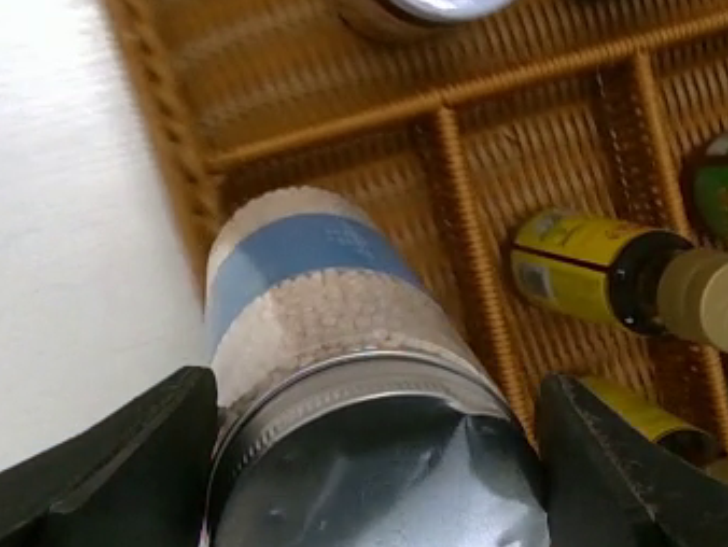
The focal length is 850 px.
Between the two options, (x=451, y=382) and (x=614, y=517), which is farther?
(x=451, y=382)

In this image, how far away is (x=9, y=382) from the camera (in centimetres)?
35.8

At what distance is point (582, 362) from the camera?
39.6cm

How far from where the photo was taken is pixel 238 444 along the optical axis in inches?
5.14

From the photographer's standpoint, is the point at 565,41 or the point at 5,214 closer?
the point at 5,214

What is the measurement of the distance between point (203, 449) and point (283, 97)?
0.245 meters

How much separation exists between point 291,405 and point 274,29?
0.258 metres

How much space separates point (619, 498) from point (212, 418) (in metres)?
0.075

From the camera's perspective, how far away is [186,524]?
125mm

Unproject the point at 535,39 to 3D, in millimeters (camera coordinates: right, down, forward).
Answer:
(77, -104, 375)

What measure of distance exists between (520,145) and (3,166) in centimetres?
21.8

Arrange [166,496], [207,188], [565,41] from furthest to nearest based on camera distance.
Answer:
1. [565,41]
2. [207,188]
3. [166,496]

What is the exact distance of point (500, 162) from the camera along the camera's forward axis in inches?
14.88

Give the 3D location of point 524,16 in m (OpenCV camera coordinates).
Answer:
(0.071, -0.113, 0.373)

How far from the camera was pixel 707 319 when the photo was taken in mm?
236

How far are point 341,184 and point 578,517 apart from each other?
0.269 metres

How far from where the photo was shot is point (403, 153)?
0.370m

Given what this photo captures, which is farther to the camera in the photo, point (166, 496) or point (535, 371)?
point (535, 371)

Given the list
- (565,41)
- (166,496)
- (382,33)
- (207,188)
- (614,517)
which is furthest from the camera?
(565,41)

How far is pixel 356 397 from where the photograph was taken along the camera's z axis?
0.125 meters

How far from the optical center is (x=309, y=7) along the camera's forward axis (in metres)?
0.356

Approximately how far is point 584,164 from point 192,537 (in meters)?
0.299

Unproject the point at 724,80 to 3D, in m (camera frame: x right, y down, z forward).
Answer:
(0.171, -0.091, 0.393)
